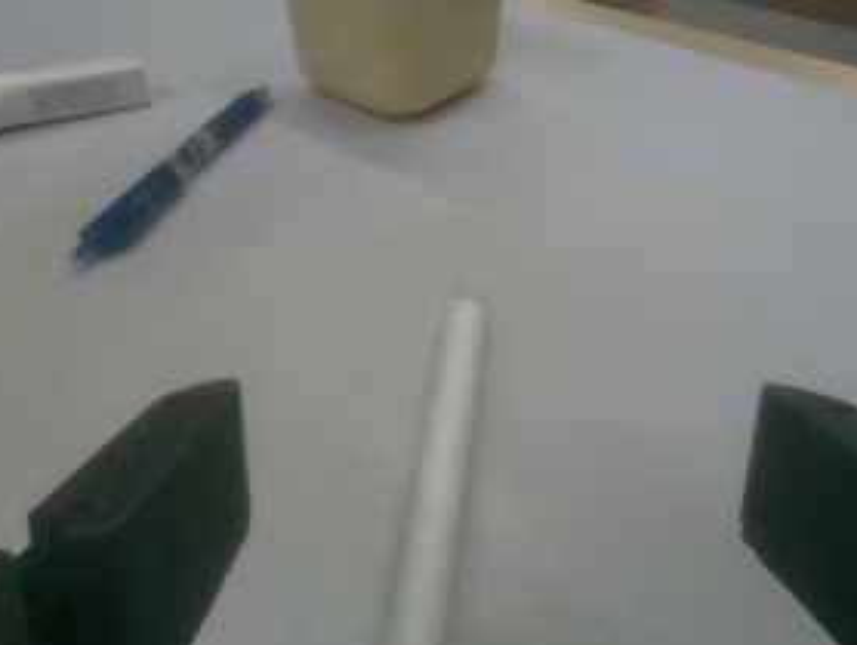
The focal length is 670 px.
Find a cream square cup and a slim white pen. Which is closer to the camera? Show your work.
Cream square cup: pixel (396, 54), depth ≈ 29.1 cm
Slim white pen: pixel (436, 495), depth ≈ 16.9 cm
Comparison: 16.9 < 29.1
Closer to the camera: slim white pen
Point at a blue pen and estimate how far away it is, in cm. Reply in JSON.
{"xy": [164, 174], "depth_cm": 27.0}
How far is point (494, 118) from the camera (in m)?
0.325
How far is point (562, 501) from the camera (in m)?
0.171
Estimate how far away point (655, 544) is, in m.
0.162
